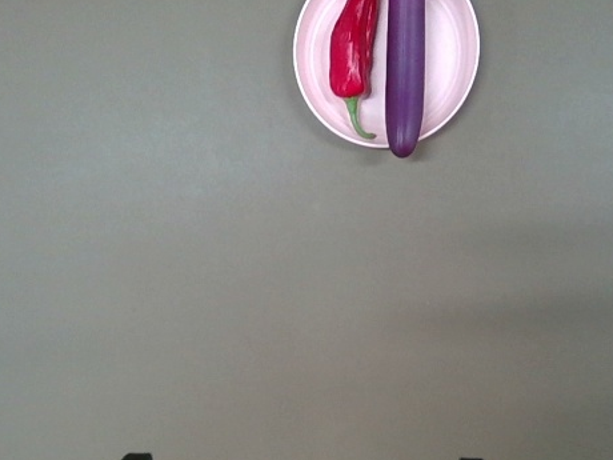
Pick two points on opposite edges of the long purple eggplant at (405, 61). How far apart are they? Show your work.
Physical size ≈ 3.8 cm
Opposite edges: (387, 61), (424, 62)
Size in the image = √((424 - 387)² + (62 - 61)²) = 37 px
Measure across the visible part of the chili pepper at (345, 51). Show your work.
Physical size ≈ 4.4 cm
Opposite edges: (331, 51), (372, 52)
Size in the image = √((372 - 331)² + (52 - 51)²) = 41 px
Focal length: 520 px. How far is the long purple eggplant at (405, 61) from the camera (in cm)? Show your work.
Distance from the camera = focal length × physical size / size in the image = 520 × 3.8 / 37 = 53.4 cm
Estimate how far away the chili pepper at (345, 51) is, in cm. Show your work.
Distance from the camera = focal length × physical size / size in the image = 520 × 4.4 / 41 = 55.8 cm
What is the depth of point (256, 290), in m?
0.640
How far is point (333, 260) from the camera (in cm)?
62.7
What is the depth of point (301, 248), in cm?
62.6
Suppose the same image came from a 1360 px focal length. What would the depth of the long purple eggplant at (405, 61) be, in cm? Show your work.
Distance from the camera = focal length × physical size / size in the image = 1360 × 3.8 / 37 = 139.7 cm
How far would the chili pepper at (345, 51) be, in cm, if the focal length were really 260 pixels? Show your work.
Distance from the camera = focal length × physical size / size in the image = 260 × 4.4 / 41 = 27.9 cm
